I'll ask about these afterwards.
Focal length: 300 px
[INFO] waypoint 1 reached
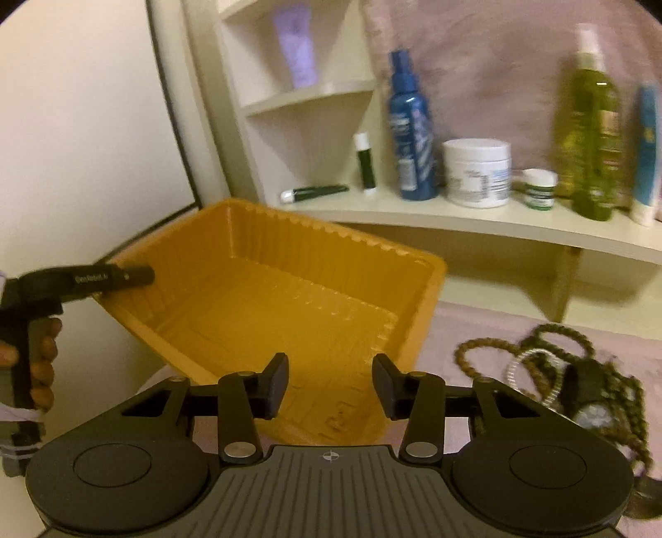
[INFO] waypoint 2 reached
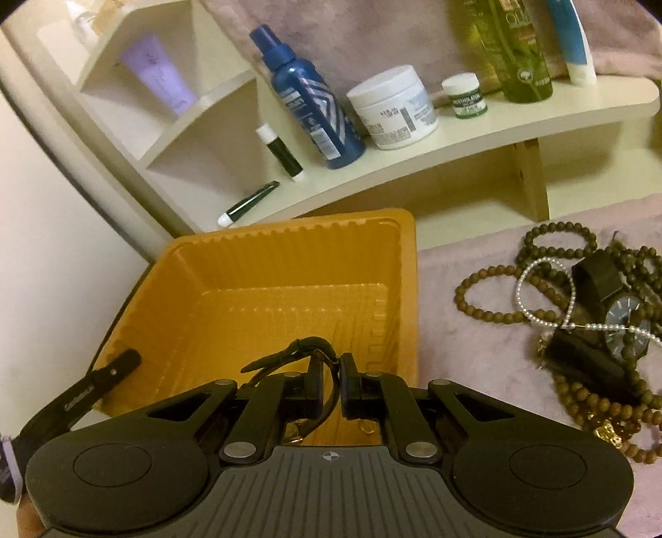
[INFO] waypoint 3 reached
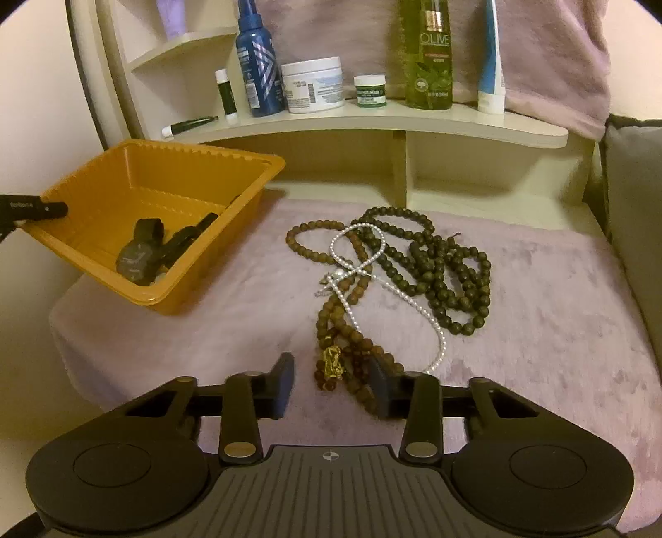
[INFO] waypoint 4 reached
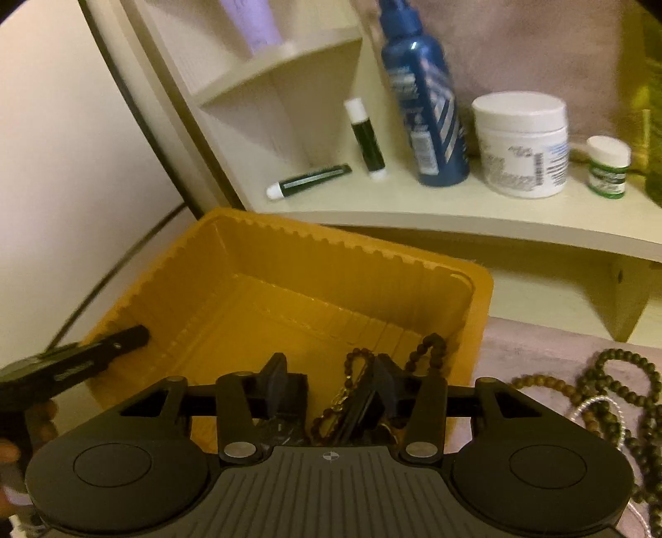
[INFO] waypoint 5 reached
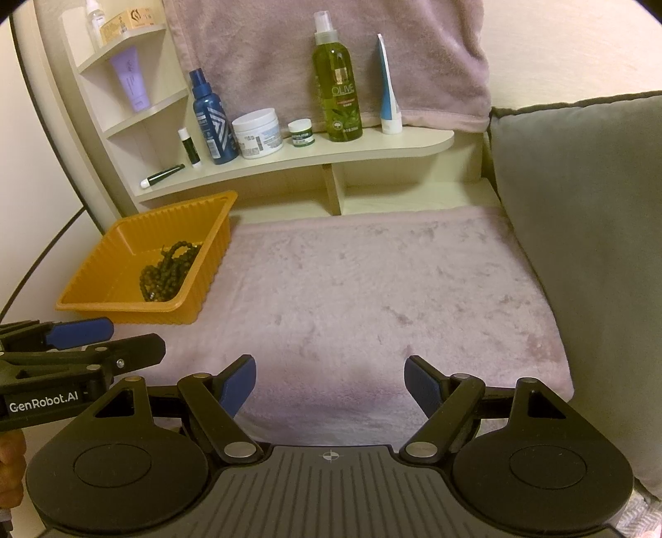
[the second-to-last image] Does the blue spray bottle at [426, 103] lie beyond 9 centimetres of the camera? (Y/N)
Y
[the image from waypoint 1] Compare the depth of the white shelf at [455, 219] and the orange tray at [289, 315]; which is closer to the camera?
the white shelf
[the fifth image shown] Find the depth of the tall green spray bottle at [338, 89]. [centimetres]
about 32.6 centimetres
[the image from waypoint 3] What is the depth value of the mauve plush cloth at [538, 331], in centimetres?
about 17.2 centimetres
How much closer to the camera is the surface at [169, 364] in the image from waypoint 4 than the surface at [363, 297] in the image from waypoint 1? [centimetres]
5.1 centimetres
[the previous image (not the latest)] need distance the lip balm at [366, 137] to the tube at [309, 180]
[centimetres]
about 7.6 centimetres
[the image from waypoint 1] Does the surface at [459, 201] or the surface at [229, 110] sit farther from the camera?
the surface at [229, 110]
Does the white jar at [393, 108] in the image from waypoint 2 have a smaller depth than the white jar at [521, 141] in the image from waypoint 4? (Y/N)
N
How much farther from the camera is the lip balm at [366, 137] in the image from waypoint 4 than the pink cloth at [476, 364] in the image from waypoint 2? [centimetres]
3.9 centimetres
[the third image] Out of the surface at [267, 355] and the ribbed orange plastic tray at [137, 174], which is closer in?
the surface at [267, 355]
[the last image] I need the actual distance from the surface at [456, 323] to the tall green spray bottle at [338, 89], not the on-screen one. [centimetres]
about 30.1 centimetres
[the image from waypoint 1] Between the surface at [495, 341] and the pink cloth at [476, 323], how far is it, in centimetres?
about 3.2 centimetres
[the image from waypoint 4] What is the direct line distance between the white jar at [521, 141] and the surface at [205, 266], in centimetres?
about 28.8 centimetres
